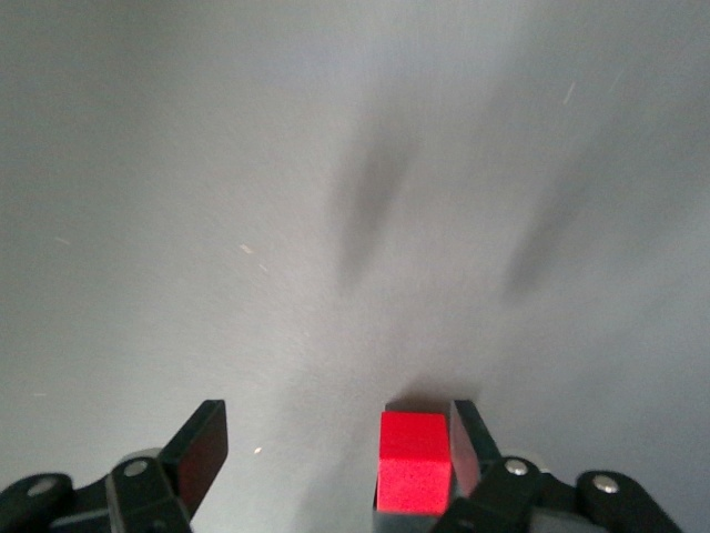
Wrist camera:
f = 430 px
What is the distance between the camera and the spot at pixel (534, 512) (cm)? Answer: 9.5 cm.
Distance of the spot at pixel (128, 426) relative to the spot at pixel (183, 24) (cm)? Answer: 23.4 cm.
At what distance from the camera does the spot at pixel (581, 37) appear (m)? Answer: 0.171 m.
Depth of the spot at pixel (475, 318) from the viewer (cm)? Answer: 21.5 cm.
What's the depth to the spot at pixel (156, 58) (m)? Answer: 0.197 m.
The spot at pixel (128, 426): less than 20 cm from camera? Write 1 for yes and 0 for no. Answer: 0
